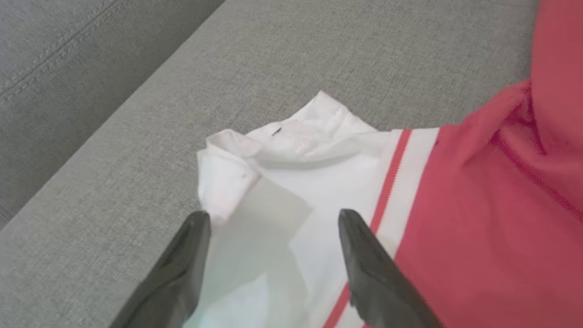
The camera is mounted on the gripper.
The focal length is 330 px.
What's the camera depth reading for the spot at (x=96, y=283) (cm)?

13.6 centimeters

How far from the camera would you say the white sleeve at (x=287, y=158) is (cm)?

15.0 centimeters

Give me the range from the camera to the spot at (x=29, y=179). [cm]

26.0 centimeters

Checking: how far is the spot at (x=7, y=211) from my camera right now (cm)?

26.6 centimeters

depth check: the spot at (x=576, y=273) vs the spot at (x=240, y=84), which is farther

The spot at (x=240, y=84)

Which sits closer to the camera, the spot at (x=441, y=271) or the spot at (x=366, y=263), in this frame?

The spot at (x=366, y=263)

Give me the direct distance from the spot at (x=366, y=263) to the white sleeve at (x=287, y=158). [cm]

7.6 centimeters

